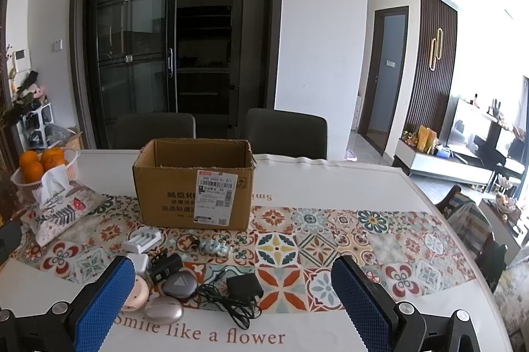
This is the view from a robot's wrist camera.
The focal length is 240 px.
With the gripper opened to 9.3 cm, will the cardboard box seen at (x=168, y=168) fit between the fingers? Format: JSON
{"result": false}
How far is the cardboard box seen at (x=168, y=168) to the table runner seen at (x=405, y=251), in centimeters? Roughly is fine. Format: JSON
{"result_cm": 57}
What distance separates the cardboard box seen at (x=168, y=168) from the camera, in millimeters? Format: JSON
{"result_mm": 426}
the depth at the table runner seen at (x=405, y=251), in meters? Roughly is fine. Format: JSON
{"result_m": 0.45}
